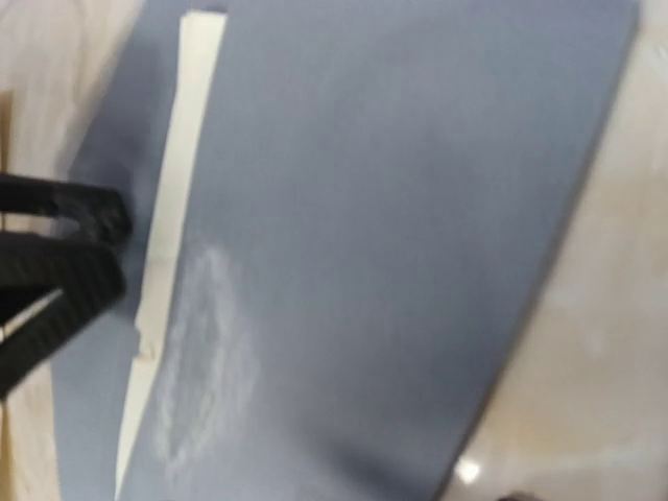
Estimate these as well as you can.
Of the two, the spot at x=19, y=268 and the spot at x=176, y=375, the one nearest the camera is the spot at x=19, y=268.
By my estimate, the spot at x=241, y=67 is 5.1 in from the camera.
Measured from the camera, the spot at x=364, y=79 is 4.2 in away.
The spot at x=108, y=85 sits 6.5 in from the camera.
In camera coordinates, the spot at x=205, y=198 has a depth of 5.4 in.
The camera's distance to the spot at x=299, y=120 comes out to 4.6 in.
